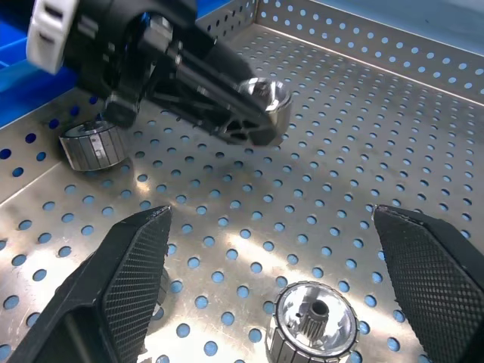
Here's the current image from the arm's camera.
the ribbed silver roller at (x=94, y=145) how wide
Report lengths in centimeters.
It measures about 3.6 cm.
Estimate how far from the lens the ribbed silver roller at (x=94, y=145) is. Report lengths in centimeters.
18.1 cm or so.
